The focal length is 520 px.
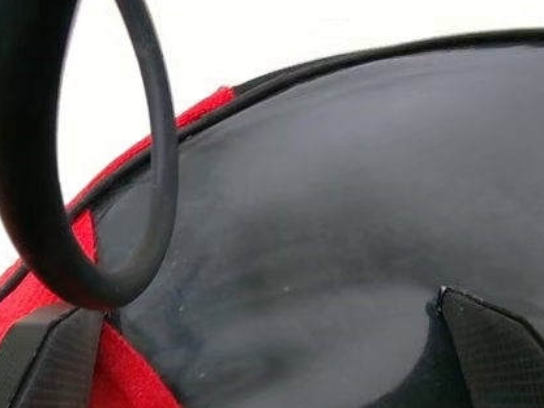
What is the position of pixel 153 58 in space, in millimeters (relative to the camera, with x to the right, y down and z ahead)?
(-26, -32, 114)

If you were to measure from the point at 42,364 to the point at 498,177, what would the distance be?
0.337 ft

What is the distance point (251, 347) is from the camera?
9.8 centimetres

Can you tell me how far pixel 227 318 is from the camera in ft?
0.33

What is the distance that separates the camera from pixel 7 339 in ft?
0.23

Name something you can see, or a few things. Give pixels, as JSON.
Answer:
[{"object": "black cable", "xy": [56, 128]}]

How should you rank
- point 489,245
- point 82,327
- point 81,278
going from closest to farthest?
point 81,278
point 82,327
point 489,245

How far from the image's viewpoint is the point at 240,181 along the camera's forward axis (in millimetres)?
117

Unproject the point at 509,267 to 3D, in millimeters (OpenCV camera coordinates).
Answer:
(49, 13, 111)

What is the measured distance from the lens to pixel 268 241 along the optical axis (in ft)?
0.36

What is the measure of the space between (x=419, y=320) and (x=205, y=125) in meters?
0.06

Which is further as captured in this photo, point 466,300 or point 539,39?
point 539,39

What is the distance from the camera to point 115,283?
67 millimetres

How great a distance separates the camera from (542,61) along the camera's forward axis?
13.7 centimetres

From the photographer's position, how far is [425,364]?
100 millimetres

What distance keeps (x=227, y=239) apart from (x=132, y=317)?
26mm

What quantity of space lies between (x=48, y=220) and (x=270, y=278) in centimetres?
6.1

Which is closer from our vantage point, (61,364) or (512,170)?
(61,364)
